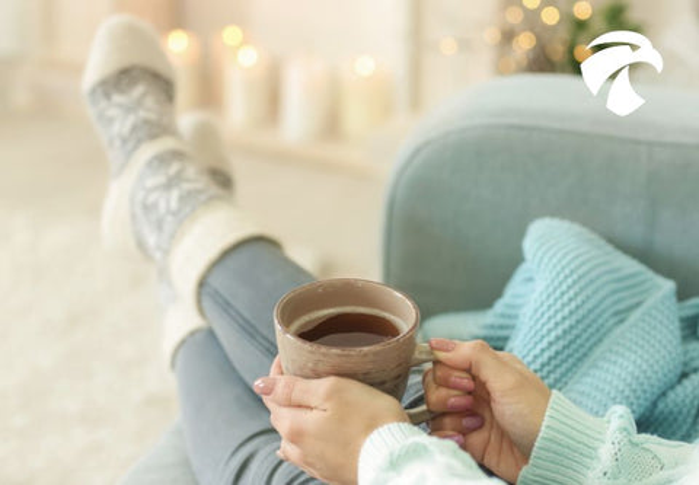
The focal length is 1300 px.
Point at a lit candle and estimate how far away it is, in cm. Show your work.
Pixel: (248, 89)
Opposite edges: (246, 128), (251, 45)
Span in the image = sqrt((251 - 246)^2 + (128 - 45)^2) = 83 px
True span ≈ 12.9 cm
Depth = focal length * true span / span in the image = 1300 * 12.9 / 83 = 202.0 cm
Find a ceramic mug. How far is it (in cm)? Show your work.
Pixel: (351, 359)
Opposite edges: (275, 308), (431, 360)
Span in the image = sqrt((431 - 275)^2 + (360 - 308)^2) = 164 px
True span ≈ 10.5 cm
Depth = focal length * true span / span in the image = 1300 * 10.5 / 164 = 83.2 cm
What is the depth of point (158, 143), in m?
1.232
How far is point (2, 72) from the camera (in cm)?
214.5
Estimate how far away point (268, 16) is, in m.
2.071
